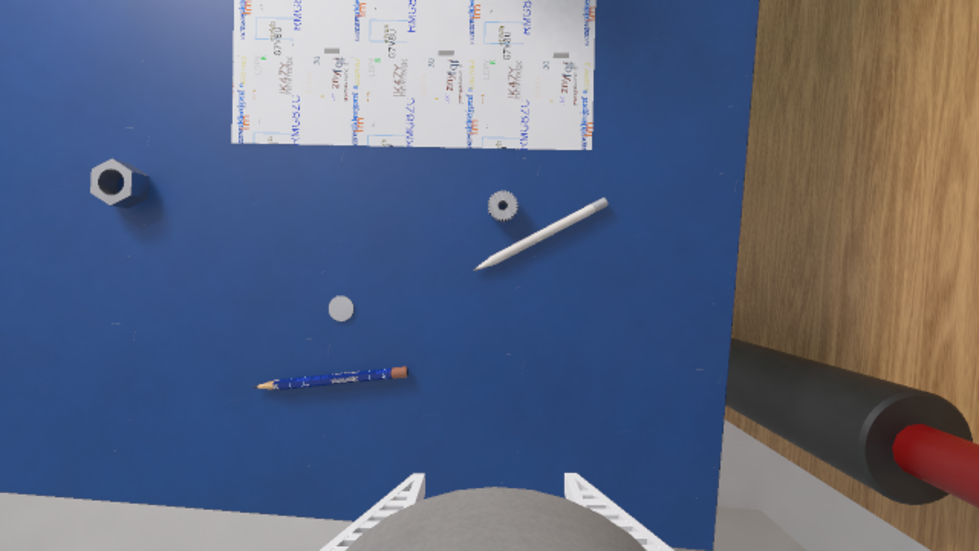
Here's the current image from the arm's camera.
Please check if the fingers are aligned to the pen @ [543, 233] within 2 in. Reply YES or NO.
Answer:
NO.
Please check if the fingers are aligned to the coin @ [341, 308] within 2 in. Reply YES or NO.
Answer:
NO.
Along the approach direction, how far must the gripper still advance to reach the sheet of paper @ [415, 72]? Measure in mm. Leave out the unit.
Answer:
222
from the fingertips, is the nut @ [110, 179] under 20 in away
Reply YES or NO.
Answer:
YES.
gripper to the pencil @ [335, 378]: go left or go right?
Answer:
left
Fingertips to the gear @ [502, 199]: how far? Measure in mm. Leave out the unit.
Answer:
234
